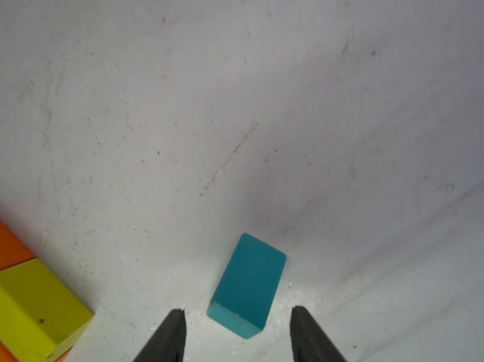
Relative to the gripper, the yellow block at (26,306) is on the left.
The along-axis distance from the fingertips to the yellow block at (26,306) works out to 3.1 cm.
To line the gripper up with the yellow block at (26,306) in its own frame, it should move 13.1 cm to the left and 3.3 cm down.
